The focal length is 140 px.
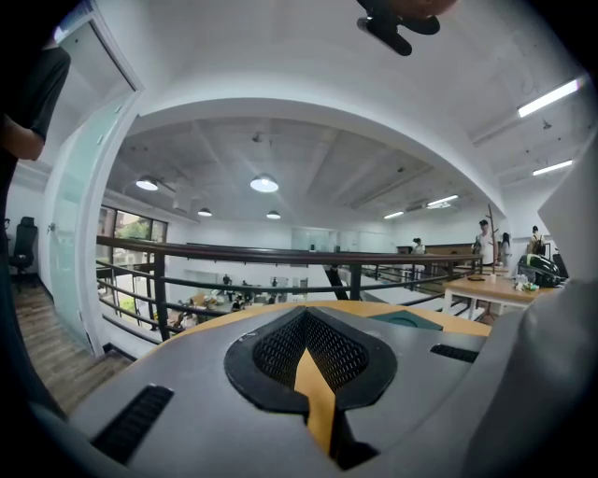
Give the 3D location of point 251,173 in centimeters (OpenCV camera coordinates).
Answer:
(-159.6, -204.5, 408.1)

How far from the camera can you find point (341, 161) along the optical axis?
3.47 metres

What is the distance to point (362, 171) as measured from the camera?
379.0cm

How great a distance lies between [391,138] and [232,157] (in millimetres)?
3694

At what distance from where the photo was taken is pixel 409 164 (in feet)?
9.84

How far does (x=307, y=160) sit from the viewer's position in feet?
11.33

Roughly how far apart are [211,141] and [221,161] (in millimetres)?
855

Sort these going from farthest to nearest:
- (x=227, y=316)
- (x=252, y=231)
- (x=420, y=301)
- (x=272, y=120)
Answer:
(x=252, y=231) → (x=272, y=120) → (x=420, y=301) → (x=227, y=316)

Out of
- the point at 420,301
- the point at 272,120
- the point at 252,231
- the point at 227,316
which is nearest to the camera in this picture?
the point at 227,316

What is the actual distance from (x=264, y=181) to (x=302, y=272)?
192.15 inches

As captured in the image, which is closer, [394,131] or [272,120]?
[394,131]

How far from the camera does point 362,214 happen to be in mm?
6547

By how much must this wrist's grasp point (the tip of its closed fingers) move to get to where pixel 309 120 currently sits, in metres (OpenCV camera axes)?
(0.054, -1.081, 0.920)

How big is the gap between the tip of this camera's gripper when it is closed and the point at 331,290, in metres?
0.82

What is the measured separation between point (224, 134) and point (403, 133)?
10.774ft

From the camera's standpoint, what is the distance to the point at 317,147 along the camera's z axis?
300.3cm

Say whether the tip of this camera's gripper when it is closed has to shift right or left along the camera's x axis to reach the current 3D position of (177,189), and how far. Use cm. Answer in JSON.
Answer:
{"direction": "left", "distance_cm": 351.5}

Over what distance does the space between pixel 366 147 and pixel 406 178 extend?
6.130ft

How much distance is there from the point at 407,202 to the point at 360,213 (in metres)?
2.22

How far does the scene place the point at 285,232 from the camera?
6.17 metres

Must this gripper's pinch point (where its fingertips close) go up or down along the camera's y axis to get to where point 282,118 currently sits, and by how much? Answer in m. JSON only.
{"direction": "up", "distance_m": 1.101}

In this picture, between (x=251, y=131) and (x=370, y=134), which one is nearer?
(x=370, y=134)

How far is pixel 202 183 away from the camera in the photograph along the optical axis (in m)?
4.32

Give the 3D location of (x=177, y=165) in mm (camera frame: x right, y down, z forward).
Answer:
(-3763, -2193, 3175)

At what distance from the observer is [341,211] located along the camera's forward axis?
20.976 ft

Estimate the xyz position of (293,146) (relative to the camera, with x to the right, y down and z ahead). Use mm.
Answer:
(-206, -2156, 2967)

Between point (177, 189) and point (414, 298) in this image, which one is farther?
point (177, 189)
